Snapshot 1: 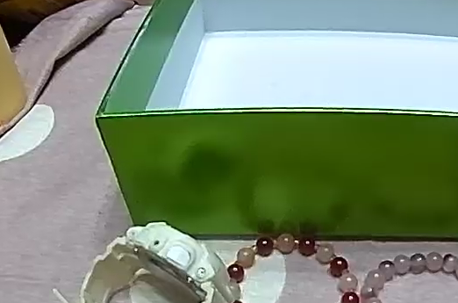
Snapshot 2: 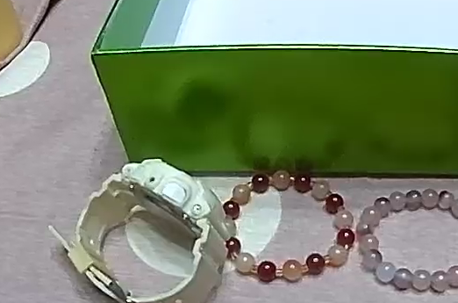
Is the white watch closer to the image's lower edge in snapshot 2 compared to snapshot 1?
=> no
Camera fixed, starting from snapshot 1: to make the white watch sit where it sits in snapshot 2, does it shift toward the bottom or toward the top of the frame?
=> toward the top
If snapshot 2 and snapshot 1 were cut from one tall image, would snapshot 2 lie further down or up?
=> down
